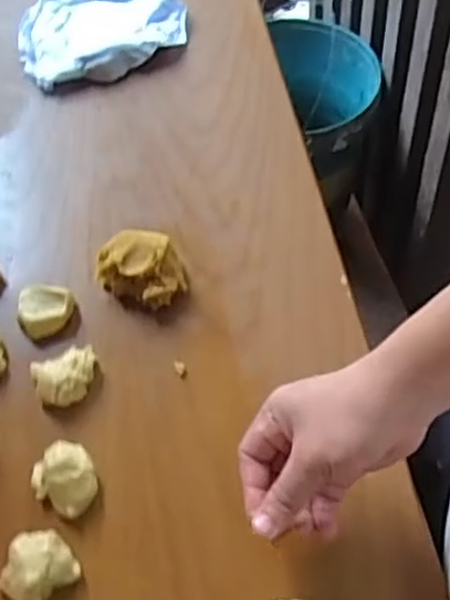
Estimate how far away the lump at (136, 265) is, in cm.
60.8
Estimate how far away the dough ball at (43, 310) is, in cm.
59.5
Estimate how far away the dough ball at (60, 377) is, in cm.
56.0
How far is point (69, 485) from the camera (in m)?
0.503
